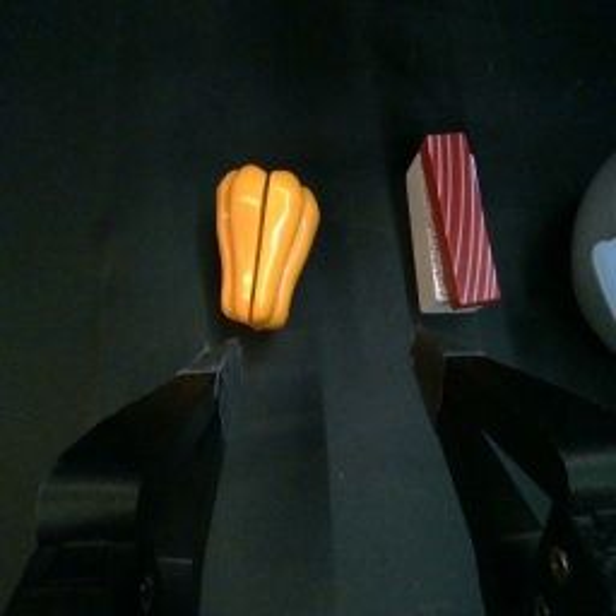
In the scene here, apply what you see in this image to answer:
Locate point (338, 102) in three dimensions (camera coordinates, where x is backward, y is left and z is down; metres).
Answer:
(-0.242, -0.018, -0.099)

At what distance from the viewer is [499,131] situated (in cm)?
25.9

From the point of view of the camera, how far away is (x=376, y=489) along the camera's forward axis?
7.47 inches

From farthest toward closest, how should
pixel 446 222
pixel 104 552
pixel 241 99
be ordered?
pixel 241 99 > pixel 446 222 > pixel 104 552

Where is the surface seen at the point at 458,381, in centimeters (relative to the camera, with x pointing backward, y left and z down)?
(-11.2, -4.4, 1.6)

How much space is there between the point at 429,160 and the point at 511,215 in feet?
0.256

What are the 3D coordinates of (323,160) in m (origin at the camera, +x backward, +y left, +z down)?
(-0.230, -0.008, -0.067)

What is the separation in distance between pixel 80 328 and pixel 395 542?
0.566 ft

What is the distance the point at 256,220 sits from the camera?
0.167 metres

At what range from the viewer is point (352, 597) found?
176 millimetres

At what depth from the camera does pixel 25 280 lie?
18.2 cm

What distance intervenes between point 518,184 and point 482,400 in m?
0.196

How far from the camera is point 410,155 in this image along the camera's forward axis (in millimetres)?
241

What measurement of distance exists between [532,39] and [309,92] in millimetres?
182

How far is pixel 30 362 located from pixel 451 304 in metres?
0.206

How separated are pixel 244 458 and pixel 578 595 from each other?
5.46 inches

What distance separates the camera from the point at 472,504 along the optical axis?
108 millimetres

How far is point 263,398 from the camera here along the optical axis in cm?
19.0

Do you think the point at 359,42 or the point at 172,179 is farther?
the point at 359,42

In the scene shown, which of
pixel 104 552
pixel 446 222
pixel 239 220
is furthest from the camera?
pixel 446 222

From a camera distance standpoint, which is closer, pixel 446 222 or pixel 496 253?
pixel 446 222

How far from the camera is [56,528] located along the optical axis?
69 mm

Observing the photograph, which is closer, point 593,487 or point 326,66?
point 593,487
